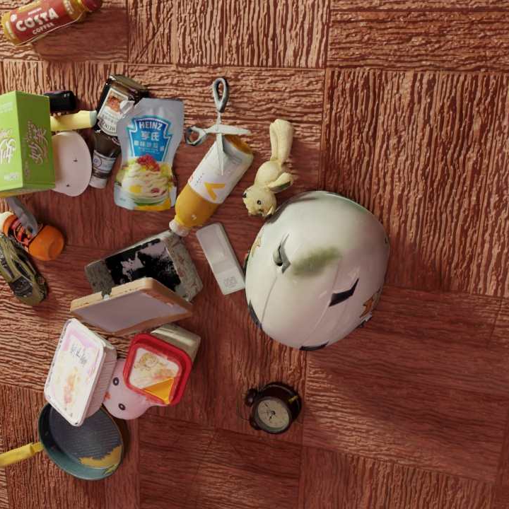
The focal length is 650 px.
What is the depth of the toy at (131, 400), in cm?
125.1
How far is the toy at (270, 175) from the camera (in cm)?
101.3
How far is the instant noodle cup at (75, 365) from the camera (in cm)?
123.9
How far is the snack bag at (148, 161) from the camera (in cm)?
108.8
